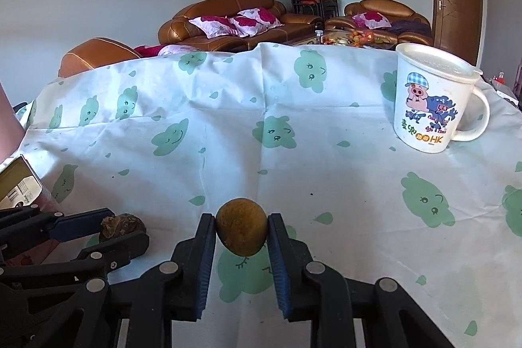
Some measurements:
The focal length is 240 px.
### Check whether the brown-yellow round fruit at pixel (242, 230) measures more than 39 mm from side to side. (yes/no)
No

### Tell me the distance from the camera to the dark wrinkled fruit at pixel (123, 226). Reply in plain English.
Measured from the camera, the dark wrinkled fruit at pixel (123, 226) is 157 mm away.

